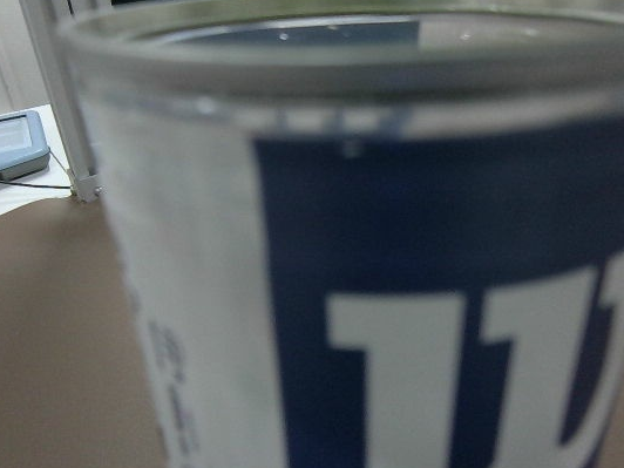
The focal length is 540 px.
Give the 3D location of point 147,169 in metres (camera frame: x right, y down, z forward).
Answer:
(-0.043, -0.017, 0.145)

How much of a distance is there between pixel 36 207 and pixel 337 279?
44.2 centimetres

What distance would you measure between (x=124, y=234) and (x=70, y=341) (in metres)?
0.214

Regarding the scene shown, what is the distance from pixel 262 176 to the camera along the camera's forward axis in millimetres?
122

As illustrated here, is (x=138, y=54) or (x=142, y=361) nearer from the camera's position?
(x=138, y=54)

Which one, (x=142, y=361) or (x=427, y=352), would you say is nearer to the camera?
(x=427, y=352)

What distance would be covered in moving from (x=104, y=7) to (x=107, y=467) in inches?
13.45

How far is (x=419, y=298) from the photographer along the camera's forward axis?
0.125 m

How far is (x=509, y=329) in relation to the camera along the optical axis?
0.470ft

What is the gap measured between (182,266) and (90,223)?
0.357 metres

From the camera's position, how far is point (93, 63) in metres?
0.191

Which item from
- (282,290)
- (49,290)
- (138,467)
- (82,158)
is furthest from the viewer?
(82,158)

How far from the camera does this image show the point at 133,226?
151mm

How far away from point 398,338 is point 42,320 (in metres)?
0.296

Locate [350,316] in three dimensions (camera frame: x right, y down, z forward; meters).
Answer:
(0.008, 0.018, 0.121)

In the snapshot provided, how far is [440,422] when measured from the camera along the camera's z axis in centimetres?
13.2

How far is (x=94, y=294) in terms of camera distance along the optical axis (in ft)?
1.230

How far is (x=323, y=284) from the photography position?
11.9 centimetres

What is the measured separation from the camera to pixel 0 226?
0.460 metres

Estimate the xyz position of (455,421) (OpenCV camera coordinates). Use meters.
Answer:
(0.035, 0.046, 0.133)

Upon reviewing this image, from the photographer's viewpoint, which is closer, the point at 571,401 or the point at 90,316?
the point at 571,401

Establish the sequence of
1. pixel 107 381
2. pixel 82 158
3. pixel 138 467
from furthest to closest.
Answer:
pixel 82 158, pixel 107 381, pixel 138 467

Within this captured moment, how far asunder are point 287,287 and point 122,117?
0.078 metres
